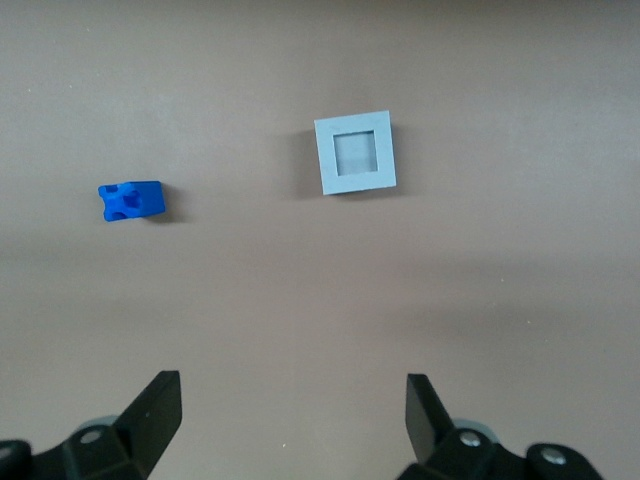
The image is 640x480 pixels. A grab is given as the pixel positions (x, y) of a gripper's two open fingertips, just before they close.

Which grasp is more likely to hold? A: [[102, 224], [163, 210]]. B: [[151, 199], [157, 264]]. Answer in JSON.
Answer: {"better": "A", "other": "finger_hits_object"}

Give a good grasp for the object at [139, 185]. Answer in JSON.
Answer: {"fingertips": [[123, 168], [127, 234]]}

